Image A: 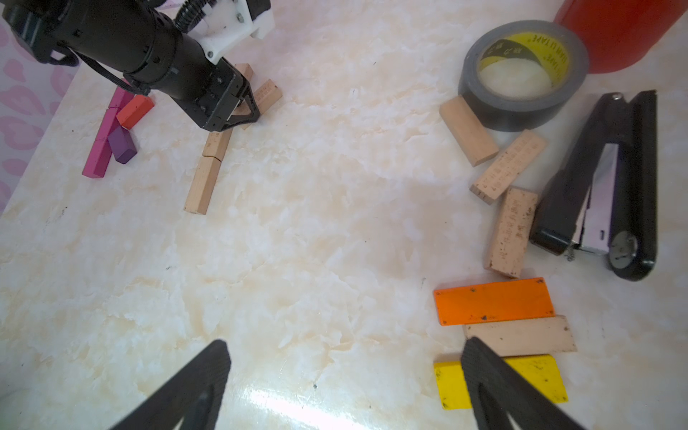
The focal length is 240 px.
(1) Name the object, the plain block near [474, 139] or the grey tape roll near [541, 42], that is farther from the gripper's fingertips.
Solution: the grey tape roll
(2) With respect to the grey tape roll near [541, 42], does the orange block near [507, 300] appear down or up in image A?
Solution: down
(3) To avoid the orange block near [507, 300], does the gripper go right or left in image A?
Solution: left
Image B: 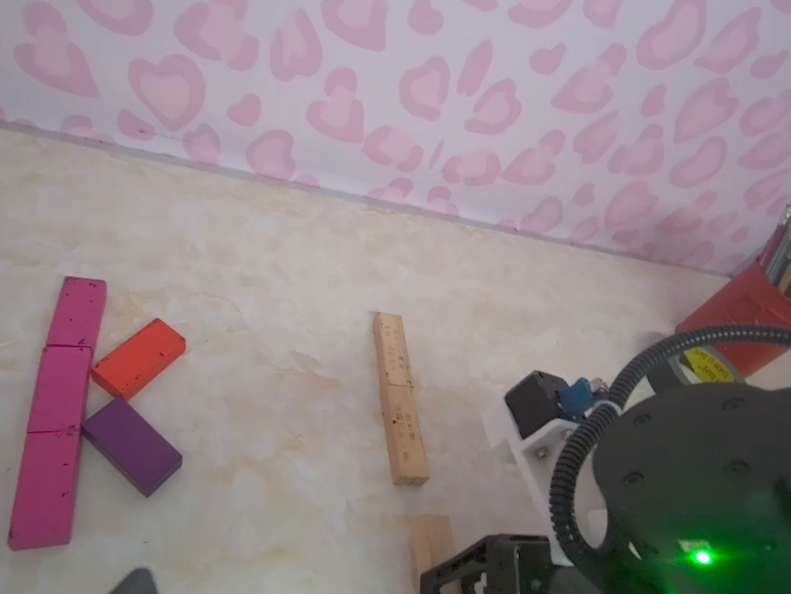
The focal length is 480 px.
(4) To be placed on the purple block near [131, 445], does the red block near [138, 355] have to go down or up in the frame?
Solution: down
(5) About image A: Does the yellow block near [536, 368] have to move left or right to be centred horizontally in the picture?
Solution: left
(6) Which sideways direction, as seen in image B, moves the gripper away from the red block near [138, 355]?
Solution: right
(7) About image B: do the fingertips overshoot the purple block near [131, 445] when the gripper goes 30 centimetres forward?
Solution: yes
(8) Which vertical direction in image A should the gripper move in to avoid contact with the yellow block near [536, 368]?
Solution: up
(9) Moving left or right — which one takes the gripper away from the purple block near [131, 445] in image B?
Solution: right
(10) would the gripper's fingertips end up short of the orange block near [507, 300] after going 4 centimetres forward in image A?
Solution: yes
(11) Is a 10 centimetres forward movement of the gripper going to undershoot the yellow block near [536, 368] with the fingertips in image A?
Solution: no
